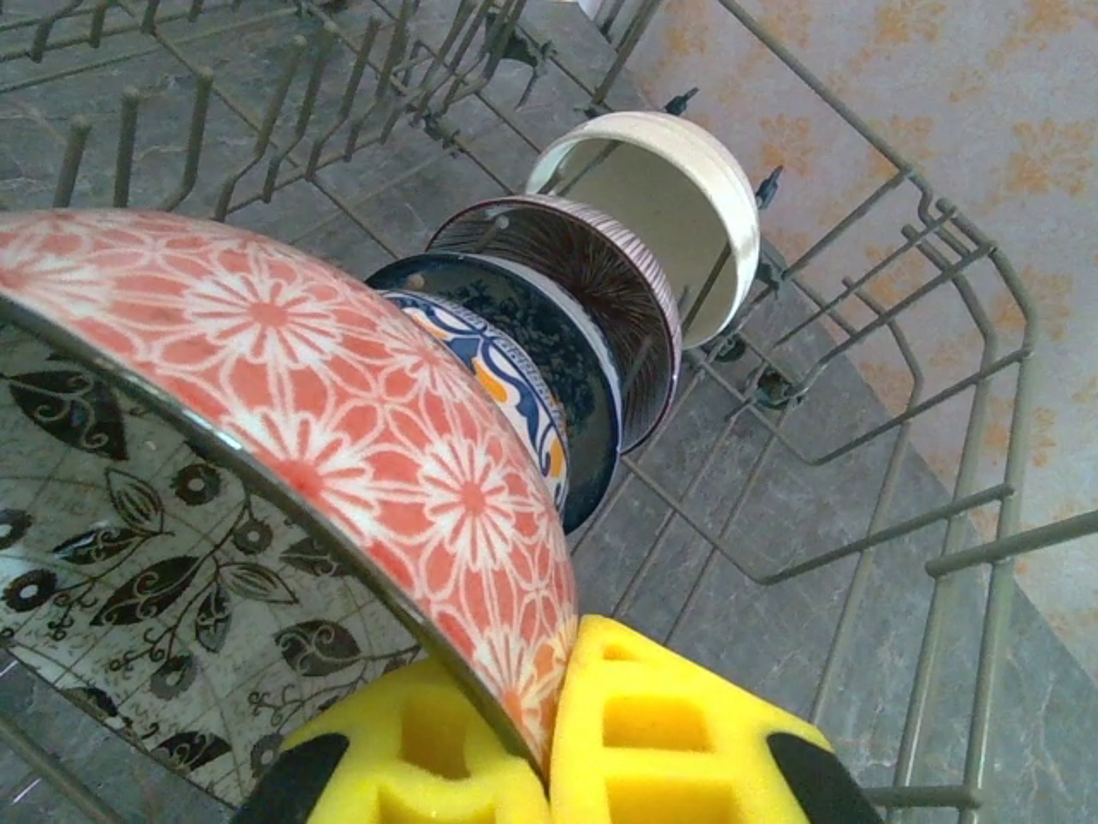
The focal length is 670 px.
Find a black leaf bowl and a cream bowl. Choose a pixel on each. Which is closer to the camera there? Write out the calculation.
Black leaf bowl: pixel (120, 569), depth ≈ 13.1 cm
Cream bowl: pixel (661, 189), depth ≈ 30.0 cm
Depths: 13.1 < 30.0
Closer: black leaf bowl
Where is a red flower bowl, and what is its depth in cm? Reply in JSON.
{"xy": [343, 412], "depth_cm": 6.4}
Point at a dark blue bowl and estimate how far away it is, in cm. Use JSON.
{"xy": [587, 395], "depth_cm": 20.0}
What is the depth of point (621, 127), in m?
0.271
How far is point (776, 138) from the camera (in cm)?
55.7
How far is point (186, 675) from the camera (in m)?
0.133
